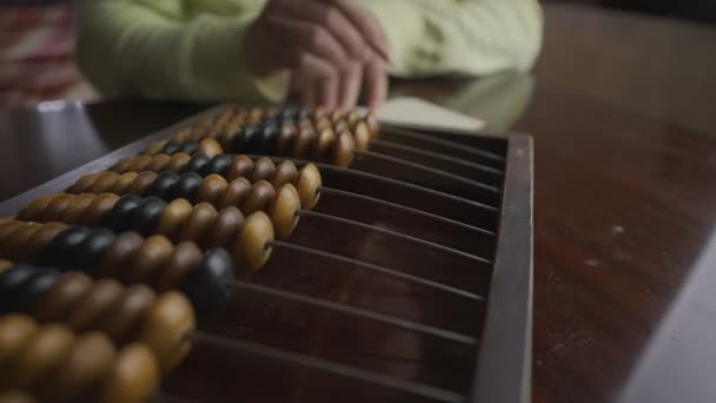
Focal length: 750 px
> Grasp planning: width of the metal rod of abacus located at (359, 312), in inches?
0.1 inches.
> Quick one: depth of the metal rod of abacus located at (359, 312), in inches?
9.3 inches.
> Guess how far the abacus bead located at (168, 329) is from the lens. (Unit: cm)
20.6 centimetres.
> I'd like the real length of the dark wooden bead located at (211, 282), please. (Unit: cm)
2.2 centimetres.
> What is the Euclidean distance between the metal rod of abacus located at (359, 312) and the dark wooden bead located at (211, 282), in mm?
47 millimetres.
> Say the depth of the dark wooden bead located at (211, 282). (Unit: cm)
22.7 centimetres.
